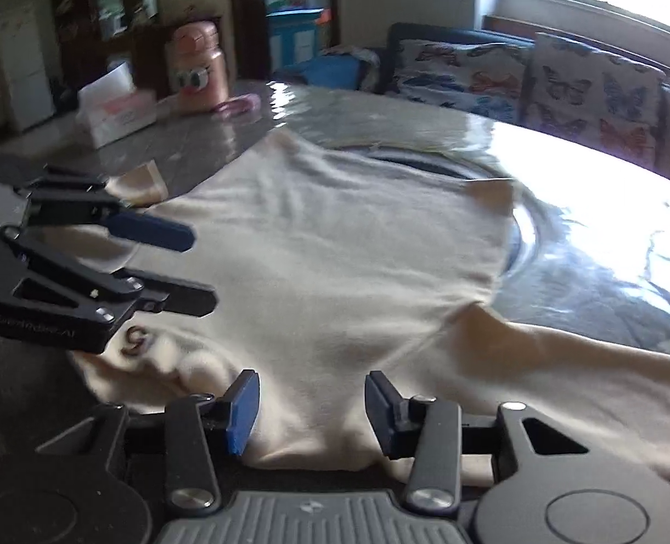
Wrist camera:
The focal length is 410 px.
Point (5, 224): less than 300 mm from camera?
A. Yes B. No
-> A
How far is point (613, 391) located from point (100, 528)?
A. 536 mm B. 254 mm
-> B
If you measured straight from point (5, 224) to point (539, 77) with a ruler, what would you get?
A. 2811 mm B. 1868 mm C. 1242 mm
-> B
